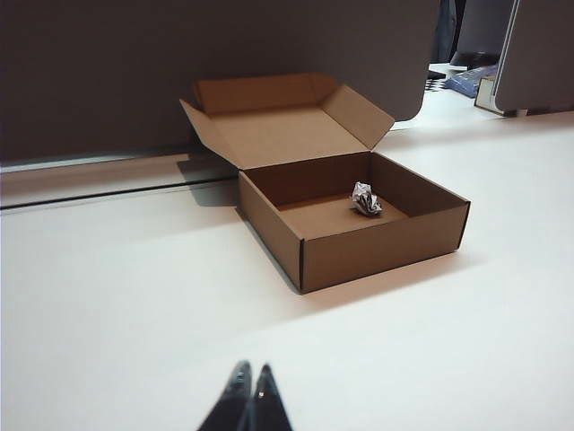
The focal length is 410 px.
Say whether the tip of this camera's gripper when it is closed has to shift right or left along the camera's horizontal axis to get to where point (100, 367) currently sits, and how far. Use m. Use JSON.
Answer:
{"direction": "left", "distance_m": 0.143}

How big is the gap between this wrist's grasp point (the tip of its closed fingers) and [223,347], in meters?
0.259

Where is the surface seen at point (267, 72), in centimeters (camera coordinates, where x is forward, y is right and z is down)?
(70.7, -4.7, -25.0)

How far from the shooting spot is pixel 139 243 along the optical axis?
0.475 meters

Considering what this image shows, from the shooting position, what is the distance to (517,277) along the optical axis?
42.9cm

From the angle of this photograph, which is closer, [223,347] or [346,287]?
[223,347]

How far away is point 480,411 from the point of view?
29.0 cm

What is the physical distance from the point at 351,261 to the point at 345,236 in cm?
3.4

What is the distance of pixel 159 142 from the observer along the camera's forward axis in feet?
2.300

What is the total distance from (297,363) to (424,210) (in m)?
0.272

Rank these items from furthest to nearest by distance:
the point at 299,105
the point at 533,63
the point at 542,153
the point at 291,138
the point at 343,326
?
the point at 533,63 → the point at 542,153 → the point at 299,105 → the point at 291,138 → the point at 343,326

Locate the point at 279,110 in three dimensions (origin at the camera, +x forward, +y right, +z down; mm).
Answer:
(678, -25, -176)

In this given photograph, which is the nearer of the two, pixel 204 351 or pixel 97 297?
pixel 204 351

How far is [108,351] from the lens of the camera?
33.5 centimetres

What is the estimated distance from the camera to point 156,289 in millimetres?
403

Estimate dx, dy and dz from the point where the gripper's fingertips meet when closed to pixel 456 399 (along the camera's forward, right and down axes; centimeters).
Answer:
(20.4, 12.7, 9.5)

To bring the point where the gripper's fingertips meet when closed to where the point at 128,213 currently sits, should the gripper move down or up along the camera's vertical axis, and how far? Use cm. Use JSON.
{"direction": "up", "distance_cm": 4.2}

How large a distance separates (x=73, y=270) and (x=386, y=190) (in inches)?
15.71

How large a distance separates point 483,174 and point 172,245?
49.9 centimetres

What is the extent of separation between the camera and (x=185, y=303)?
1.267ft

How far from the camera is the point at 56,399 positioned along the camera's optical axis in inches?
11.63

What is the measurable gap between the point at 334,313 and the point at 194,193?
0.309 meters

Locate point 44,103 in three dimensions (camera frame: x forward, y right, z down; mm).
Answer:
(610, -373, -168)

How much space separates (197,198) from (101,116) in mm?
226

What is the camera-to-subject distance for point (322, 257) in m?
0.385

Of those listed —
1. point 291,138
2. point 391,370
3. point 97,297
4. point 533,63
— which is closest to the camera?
point 391,370

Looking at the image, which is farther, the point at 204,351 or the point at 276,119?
the point at 276,119
